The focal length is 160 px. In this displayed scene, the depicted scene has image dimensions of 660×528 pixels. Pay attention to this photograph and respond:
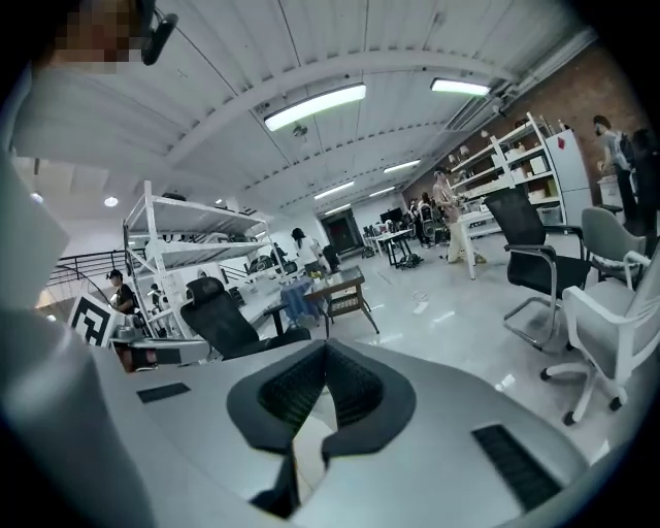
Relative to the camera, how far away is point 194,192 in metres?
2.313

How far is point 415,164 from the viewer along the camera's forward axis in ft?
14.480

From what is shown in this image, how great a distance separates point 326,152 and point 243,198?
2.305m

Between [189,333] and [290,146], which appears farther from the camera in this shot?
[290,146]

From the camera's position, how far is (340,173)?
4.374m

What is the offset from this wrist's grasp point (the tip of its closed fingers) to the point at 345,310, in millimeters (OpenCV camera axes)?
(213, 497, 1538)

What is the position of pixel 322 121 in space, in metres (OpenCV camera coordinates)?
(-0.077, -2.282, 2.064)

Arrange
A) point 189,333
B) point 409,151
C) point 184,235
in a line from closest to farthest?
point 189,333 < point 184,235 < point 409,151

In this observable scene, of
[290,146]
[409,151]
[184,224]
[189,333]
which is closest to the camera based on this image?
[189,333]

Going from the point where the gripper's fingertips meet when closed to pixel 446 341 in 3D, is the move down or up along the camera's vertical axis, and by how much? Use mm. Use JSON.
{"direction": "down", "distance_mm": 602}

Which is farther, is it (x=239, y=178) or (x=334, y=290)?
(x=239, y=178)

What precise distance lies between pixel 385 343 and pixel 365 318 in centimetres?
64.0

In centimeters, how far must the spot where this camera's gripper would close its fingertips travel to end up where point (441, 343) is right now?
142.5

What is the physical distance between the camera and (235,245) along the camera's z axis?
1.710 m

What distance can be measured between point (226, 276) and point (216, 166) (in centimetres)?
337.8

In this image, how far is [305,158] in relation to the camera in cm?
301.8

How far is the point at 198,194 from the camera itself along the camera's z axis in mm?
2435

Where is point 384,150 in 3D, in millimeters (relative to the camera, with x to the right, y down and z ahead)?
(1554, -3003, 3604)

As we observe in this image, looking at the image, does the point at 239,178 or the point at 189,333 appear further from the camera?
the point at 239,178

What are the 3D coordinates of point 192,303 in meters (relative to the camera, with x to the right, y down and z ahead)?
(-0.863, 0.279, 0.802)

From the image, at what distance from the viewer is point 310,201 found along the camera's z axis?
5.014 metres

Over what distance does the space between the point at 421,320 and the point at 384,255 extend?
3886 mm

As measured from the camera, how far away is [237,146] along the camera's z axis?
1894 millimetres

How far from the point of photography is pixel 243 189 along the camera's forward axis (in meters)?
3.171

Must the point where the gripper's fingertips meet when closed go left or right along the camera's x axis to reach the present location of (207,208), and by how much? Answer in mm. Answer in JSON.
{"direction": "left", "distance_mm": 1266}

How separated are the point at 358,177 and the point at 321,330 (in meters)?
4.707

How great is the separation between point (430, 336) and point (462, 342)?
0.284 meters
